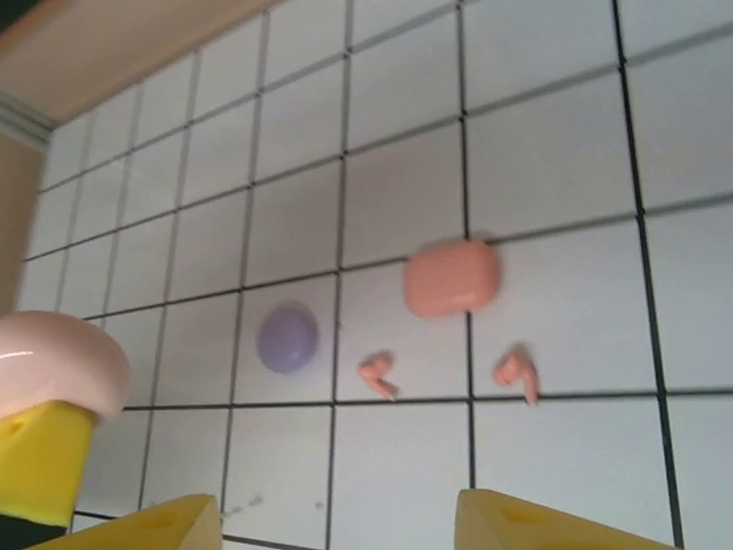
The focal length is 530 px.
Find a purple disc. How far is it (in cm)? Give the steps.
Pixel: (289, 329)
Opposite edges: (287, 305), (287, 373)
Apparent size = 373 - 305 = 68 px
Real size ~ 5.2 cm
Distance = focal length * real size / apparent size = 530 * 5.2 / 68 = 40.5 cm
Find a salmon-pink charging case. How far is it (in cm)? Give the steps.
Pixel: (451, 278)
Opposite edges: (404, 284), (500, 272)
Apparent size = sqrt((500 - 404)**2 + (284 - 272)**2) = 97 px
Real size ~ 6.0 cm
Distance = focal length * real size / apparent size = 530 * 6.0 / 97 = 32.8 cm
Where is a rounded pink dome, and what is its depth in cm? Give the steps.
Pixel: (28, 358)
Opposite edges: (39, 312), (42, 403)
Apparent size = sqrt((42 - 39)**2 + (403 - 312)**2) = 91 px
Real size ~ 2.7 cm
Distance = focal length * real size / apparent size = 530 * 2.7 / 91 = 15.7 cm
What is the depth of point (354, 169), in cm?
41.7
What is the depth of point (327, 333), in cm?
39.3
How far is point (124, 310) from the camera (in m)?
0.546
